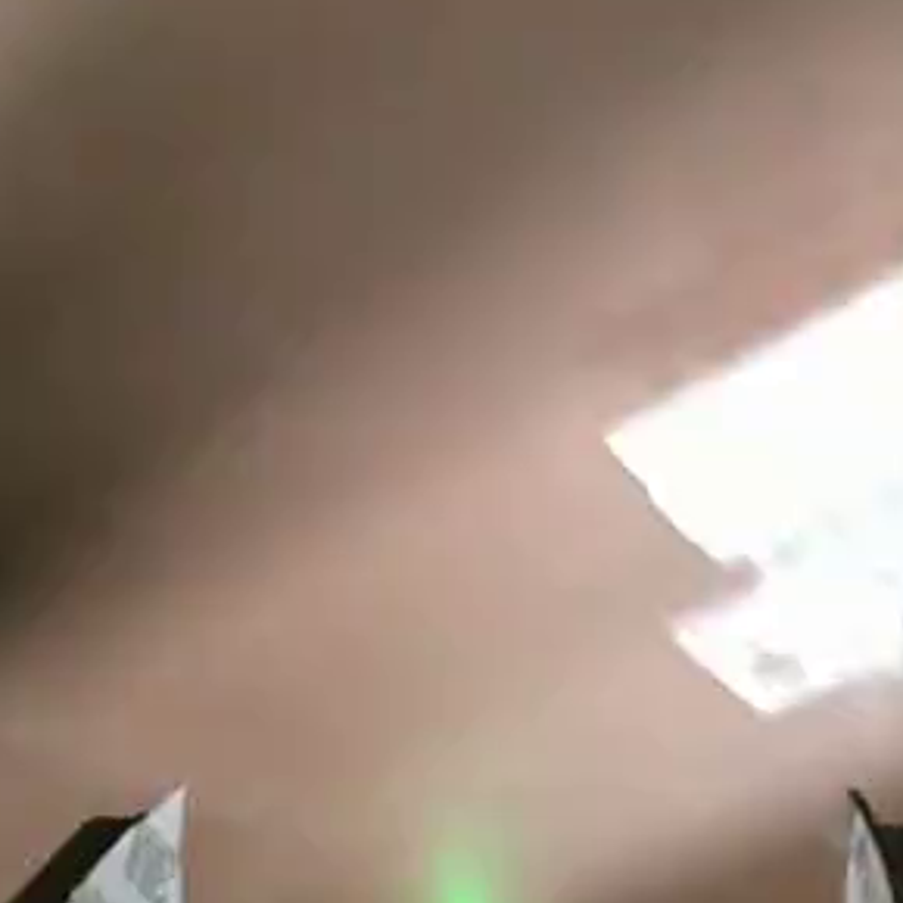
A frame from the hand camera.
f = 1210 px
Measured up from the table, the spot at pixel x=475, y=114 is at 0.0 centimeters.
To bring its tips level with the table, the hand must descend 23.2 centimeters.
